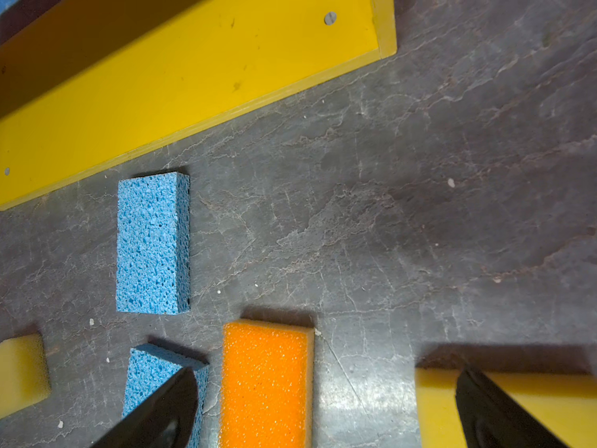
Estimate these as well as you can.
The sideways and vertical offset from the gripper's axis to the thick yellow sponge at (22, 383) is 32cm left and 18cm down.
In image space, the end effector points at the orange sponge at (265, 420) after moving down.
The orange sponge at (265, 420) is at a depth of 19cm.
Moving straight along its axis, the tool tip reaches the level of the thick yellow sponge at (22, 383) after 13cm.
